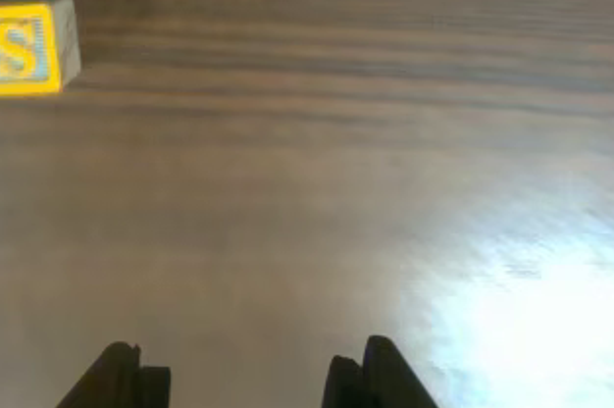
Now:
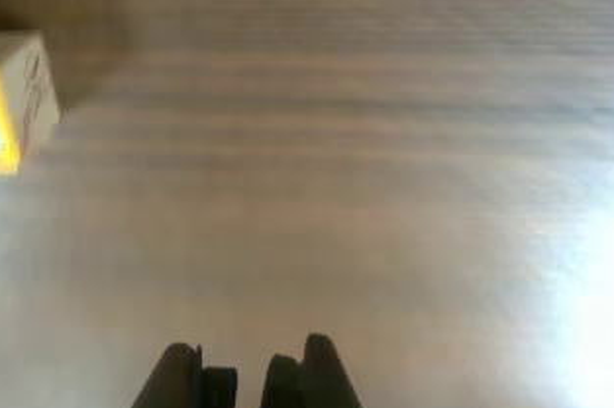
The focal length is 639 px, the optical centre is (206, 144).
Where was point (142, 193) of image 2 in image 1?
[137, 144]
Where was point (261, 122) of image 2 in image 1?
[242, 80]
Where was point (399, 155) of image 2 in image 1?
[346, 109]
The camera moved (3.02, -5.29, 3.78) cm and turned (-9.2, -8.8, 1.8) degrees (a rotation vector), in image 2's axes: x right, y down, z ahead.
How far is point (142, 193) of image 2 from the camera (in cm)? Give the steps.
Same point in image 1: (137, 144)
Lens distortion: small
Corrected for the turn = (137, 144) rotated by (9.2, 8.8, -1.8) degrees = (234, 41)
Parallax in y = 41 - 193 = -152 px
Pixels from centre = 41 - 144 = -103 px
Depth = (focal length × move down - pixels from centre × move ahead) / parallax = (639 × (-5.29) - (-103) × 3.78) / (-152) = (-3380.31 - (-389.34)) / (-152) = -2990.97 / (-152) = 19.7 cm
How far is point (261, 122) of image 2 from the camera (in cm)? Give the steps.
Same point in image 1: (242, 80)
Lens distortion: small
Corrected for the turn = (242, 80) rotated by (9.2, 8.8, -1.8) degrees = (341, -32)
Parallax in y = -32 - 122 = -154 px
Pixels from centre = -32 - 144 = -176 px
Depth = (focal length × move down - pixels from centre × move ahead) / parallax = (639 × (-5.29) - (-176) × 3.78) / (-154) = (-3380.31 - (-665.28)) / (-154) = -2715.03 / (-154) = 17.6 cm
